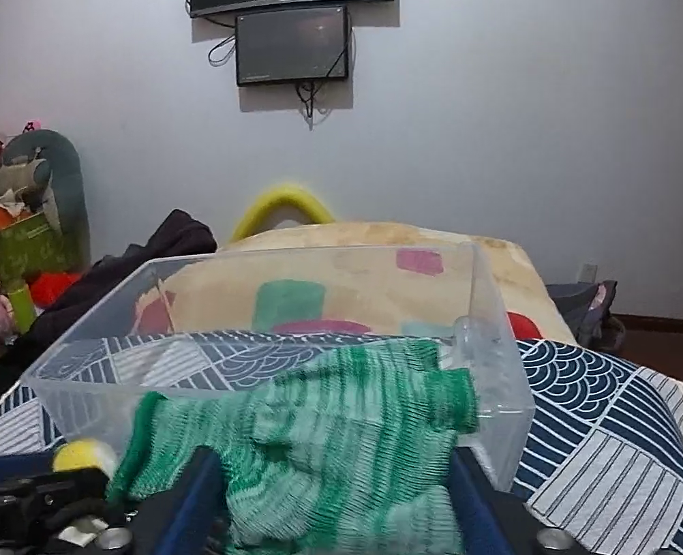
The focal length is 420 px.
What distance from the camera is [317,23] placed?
4.181 ft

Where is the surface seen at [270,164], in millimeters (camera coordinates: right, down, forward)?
(-261, -433, 1547)

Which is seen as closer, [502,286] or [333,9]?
[502,286]

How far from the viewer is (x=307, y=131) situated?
149.5 centimetres

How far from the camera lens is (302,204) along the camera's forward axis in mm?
1572

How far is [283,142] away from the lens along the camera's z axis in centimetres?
151.2

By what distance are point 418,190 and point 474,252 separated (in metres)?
1.336

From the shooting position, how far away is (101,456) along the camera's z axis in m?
0.174

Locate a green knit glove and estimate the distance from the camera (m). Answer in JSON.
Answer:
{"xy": [336, 446], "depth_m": 0.101}

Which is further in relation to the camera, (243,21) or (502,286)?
(243,21)

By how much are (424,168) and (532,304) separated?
3.169 ft

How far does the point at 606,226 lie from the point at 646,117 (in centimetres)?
52.6

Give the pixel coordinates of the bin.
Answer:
(499,378)

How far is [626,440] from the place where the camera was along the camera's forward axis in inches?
7.33

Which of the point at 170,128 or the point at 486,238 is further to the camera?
the point at 170,128

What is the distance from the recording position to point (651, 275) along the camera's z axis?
5.202 ft

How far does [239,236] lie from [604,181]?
4.913 feet

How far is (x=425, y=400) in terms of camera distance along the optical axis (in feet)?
0.367

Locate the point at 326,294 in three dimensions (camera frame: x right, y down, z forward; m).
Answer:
(-0.011, 0.013, 0.306)
